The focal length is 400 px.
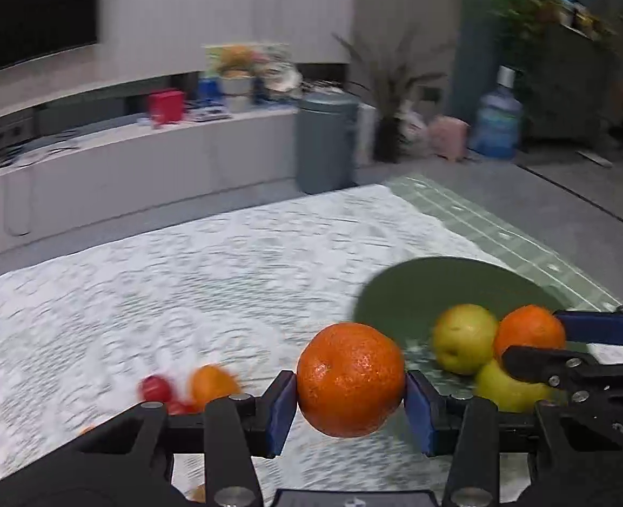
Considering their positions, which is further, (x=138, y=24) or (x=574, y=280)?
(x=138, y=24)

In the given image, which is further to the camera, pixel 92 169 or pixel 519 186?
pixel 519 186

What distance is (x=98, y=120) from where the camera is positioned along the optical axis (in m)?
1.518

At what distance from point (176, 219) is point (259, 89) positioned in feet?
2.284

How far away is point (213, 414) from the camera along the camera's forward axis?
9.2 centimetres

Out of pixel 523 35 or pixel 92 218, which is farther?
pixel 523 35

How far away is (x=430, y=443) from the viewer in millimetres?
94

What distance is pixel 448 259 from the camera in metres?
0.355

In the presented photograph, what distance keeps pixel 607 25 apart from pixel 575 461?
3909mm

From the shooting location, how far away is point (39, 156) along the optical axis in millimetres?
1262

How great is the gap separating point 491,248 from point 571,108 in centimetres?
280.6

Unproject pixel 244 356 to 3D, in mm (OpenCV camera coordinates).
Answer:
(-63, 93, 358)

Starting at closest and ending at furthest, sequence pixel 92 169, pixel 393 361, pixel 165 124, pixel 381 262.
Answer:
pixel 393 361 → pixel 381 262 → pixel 92 169 → pixel 165 124

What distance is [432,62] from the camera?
2100 mm

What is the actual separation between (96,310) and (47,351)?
0.077 metres

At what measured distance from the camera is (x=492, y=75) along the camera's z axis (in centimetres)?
233.2

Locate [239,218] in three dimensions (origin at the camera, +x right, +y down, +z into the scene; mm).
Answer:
(-106, -51, 586)

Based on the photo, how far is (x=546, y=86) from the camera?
2.236m

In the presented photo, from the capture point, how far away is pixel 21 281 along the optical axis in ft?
1.475

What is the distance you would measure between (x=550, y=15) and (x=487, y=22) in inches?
19.18

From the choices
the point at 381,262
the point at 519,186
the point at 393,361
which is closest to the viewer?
the point at 393,361

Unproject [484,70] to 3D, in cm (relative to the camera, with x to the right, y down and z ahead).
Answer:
(109.6, -122.7, 228.6)

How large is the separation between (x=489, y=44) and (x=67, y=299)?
2.673m
